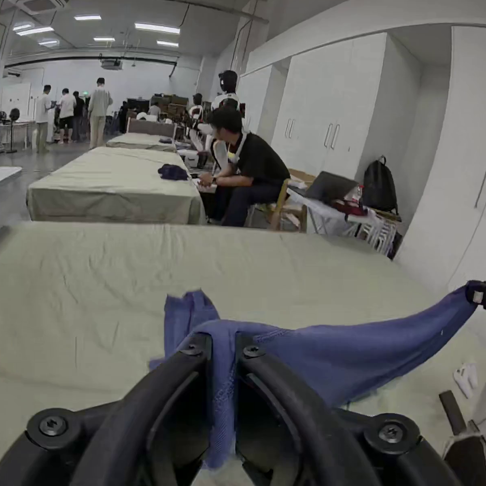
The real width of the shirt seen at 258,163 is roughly 41 centimeters.
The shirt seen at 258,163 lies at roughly 154 centimeters from the camera.
